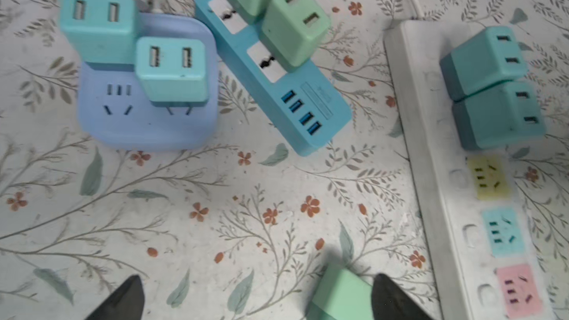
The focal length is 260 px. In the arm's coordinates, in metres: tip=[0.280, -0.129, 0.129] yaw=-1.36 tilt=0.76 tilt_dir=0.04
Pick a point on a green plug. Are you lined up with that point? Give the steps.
Green plug: pixel (341, 314)
Spot straight below the gripper: (230, 254)
Gap right in the picture ≈ 0.076 m
Gap up in the picture ≈ -0.037 m
Picture right, in the arm's axes = (cos(yaw), sin(yaw)) = (cos(-1.36), sin(-1.36)) = (0.209, -0.978)
Picture up, in the arm's axes = (-sin(yaw), cos(yaw)) = (0.978, 0.209)
Move = gap right · picture right + gap up · picture up = 0.076 · (0.209, -0.978) + (-0.037) · (0.978, 0.209) = (-0.020, -0.082) m
New position = tip + move = (0.280, -0.129) + (-0.020, -0.082) = (0.260, -0.211) m
Distance to move = √((-0.020)² + (-0.082)²) = 0.084 m
Lined up (within 0.02 m)? 0.084 ≥ 0.02, so no
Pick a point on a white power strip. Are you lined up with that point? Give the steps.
White power strip: pixel (449, 190)
Spot straight below the gripper: (230, 254)
Gap right in the picture ≈ 0.177 m
Gap up in the picture ≈ 0.045 m
Picture right, in the arm's axes = (cos(yaw), sin(yaw)) = (cos(-1.36), sin(-1.36)) = (0.209, -0.978)
Picture up, in the arm's axes = (-sin(yaw), cos(yaw)) = (0.978, 0.209)
Move = gap right · picture right + gap up · picture up = 0.177 · (0.209, -0.978) + 0.045 · (0.978, 0.209) = (0.081, -0.164) m
New position = tip + move = (0.280, -0.129) + (0.081, -0.164) = (0.361, -0.293) m
Distance to move = √(0.081² + (-0.164)²) = 0.183 m
Lined up (within 0.02 m)? 0.183 ≥ 0.02, so no
